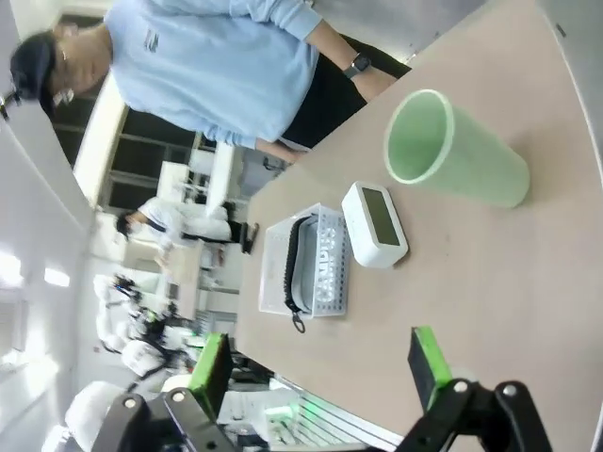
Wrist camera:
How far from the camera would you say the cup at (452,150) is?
Somewhere near 0.244 m.
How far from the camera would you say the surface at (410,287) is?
Somewhere near 0.479 m.
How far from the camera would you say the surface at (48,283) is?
Somewhere near 3.345 m.
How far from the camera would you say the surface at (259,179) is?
Somewhere near 3.628 m.
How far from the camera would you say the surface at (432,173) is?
Somewhere near 0.259 m.
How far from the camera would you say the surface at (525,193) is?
Somewhere near 0.320 m.
